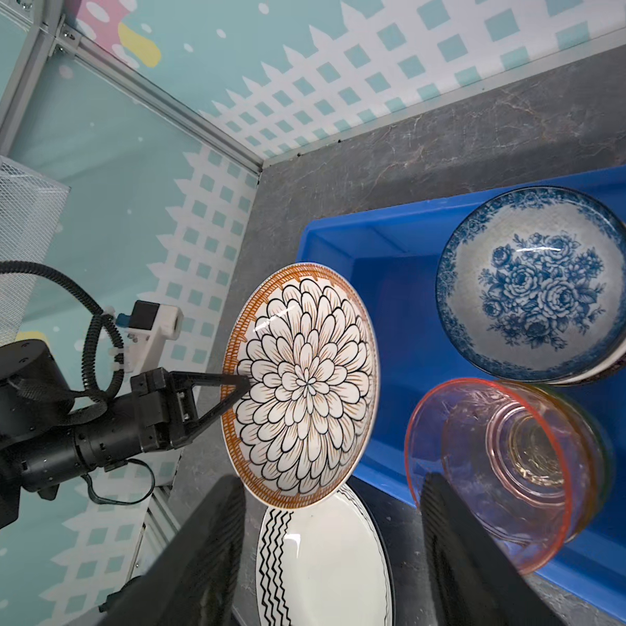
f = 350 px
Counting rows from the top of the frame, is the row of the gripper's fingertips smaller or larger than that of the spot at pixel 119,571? smaller
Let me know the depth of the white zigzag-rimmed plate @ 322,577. 40.2 cm
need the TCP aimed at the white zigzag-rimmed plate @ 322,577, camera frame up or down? down
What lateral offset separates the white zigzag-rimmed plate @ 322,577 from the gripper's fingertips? left: 1.0 cm
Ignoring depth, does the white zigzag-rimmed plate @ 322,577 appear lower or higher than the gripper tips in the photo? lower
